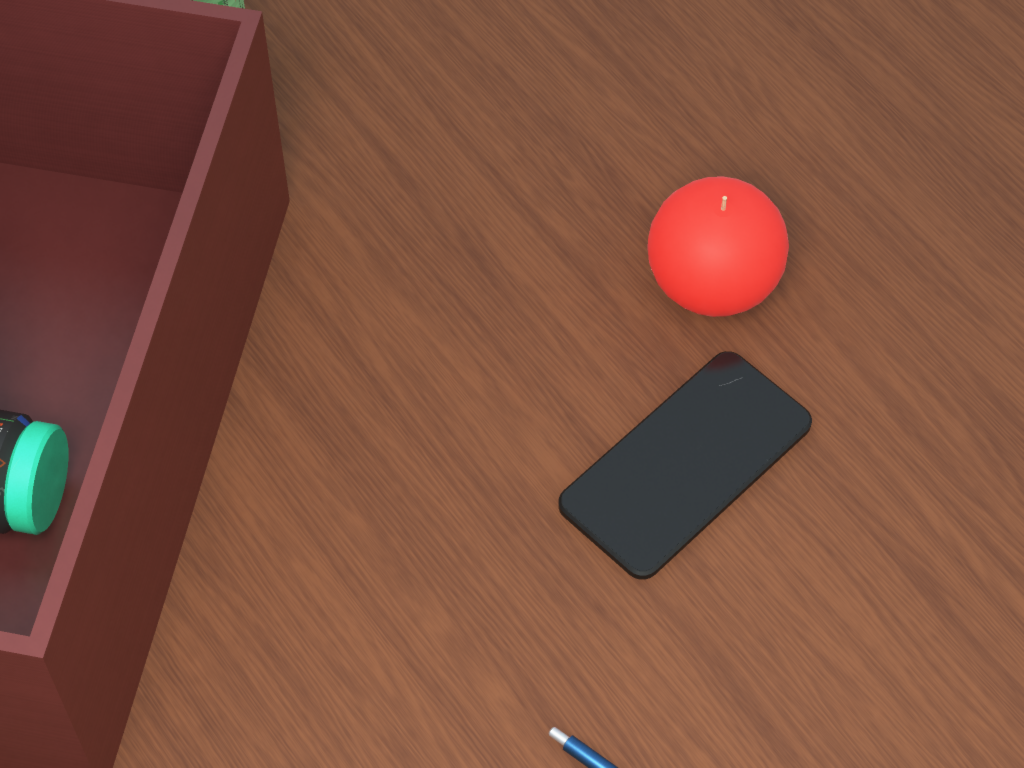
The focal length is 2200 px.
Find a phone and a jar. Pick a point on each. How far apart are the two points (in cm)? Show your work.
Phone: pixel (684, 464), depth ≈ 120.8 cm
Jar: pixel (30, 472), depth ≈ 114.3 cm
Difference across the image ≈ 34.5 cm
Depth difference = 120.8 - 114.3 = 6.5 cm
Total distance = √(difference across the image² + depth difference²) = √(34.5² + 6.5²) = 35.1 cm
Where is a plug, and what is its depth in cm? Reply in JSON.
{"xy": [580, 750], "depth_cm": 112.1}
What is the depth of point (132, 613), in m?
1.112
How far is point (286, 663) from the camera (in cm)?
115.6
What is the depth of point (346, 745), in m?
1.132
